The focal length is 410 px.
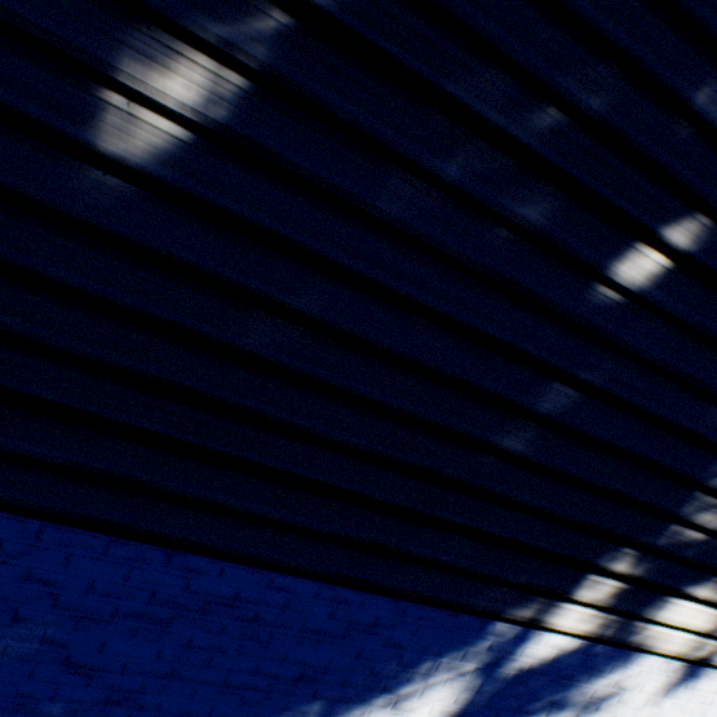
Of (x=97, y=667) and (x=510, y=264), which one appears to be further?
(x=97, y=667)

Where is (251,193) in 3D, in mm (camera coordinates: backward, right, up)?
(-1087, -276, 422)

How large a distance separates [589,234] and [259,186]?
990 mm

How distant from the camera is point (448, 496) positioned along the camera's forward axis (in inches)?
57.4

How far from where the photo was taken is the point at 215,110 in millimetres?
1027

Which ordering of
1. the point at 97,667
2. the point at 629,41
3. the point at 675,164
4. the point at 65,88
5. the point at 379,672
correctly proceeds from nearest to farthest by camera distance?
1. the point at 65,88
2. the point at 629,41
3. the point at 675,164
4. the point at 97,667
5. the point at 379,672

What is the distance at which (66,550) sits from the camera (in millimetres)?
1245

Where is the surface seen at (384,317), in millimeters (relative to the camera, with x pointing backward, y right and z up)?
(-1240, 77, 120)

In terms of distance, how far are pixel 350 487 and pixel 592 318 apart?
0.98 metres

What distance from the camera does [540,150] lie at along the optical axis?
120 centimetres

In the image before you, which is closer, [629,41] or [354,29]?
[354,29]

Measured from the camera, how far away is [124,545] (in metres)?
1.28

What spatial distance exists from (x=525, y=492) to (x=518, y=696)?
1123mm

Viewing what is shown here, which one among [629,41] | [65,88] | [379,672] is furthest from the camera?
[379,672]

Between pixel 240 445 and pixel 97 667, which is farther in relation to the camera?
pixel 97 667

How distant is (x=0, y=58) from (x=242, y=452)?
1.08 metres

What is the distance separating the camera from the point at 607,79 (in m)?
1.18

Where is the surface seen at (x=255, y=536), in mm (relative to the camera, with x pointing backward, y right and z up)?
(-1355, -347, -600)

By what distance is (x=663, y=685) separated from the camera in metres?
2.02

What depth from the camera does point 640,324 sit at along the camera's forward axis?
1.42m

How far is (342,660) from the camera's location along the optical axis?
5.17ft

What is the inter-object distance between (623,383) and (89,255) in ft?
5.59

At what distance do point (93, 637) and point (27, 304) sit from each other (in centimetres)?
111
